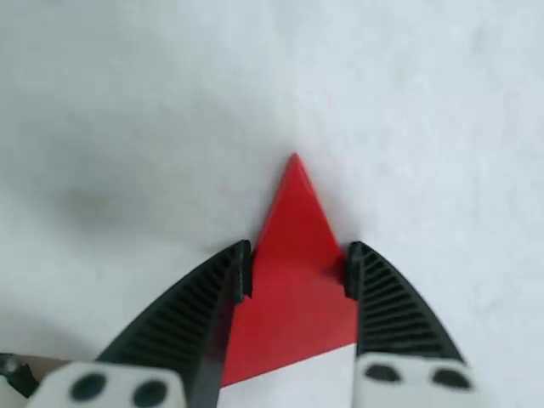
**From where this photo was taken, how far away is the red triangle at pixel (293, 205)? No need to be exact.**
12 cm

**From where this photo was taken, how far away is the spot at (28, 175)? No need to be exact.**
12 cm

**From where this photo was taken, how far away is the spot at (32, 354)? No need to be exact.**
16 cm

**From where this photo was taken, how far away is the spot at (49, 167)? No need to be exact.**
12 cm

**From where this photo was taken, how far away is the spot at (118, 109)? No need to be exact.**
11 cm

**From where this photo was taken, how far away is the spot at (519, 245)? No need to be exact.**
13 cm

